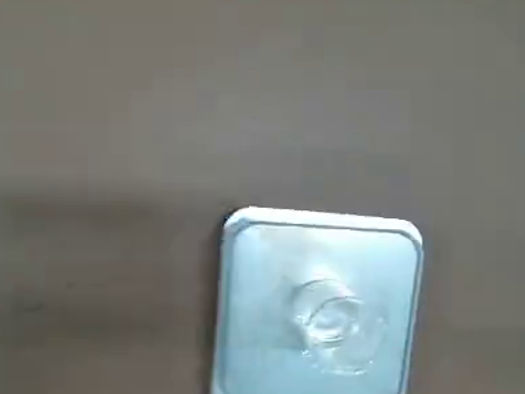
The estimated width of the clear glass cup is 0.075 m.
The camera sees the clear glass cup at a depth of 0.374 m.
